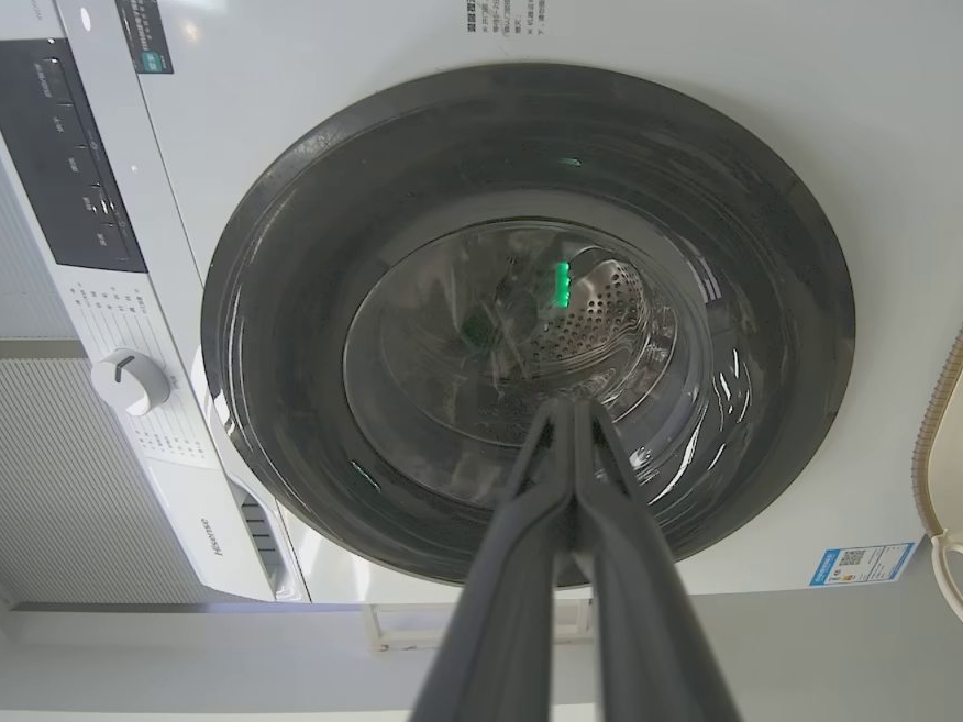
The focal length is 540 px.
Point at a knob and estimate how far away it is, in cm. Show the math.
Position in the image: (132, 381)
Edge pixels: (106, 357), (155, 407)
Size in pixels = sqrt((155 - 106)^2 + (407 - 357)^2) = 70 px
Physical size ≈ 5.0 cm
Depth = focal length * physical size / size in pixels = 540 * 5.0 / 70 = 38.6 cm
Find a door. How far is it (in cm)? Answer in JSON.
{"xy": [524, 322], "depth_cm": 45.1}
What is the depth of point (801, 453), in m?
0.436
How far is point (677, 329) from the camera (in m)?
0.430
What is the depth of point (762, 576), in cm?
56.9
